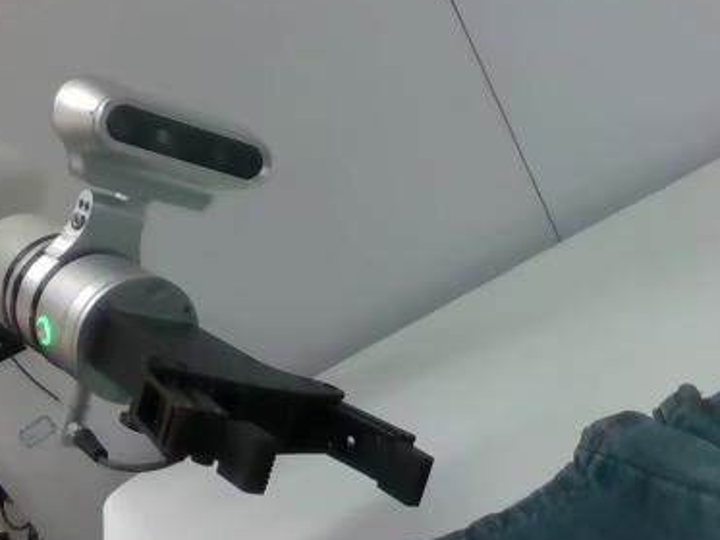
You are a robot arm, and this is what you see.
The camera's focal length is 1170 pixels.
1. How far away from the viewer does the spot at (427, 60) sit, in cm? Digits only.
86.6
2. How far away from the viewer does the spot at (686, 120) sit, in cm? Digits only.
91.9
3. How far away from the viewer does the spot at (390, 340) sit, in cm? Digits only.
87.2
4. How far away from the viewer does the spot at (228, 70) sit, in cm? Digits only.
83.7
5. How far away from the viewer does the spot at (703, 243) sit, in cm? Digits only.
75.8
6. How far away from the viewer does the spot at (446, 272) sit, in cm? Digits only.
90.8
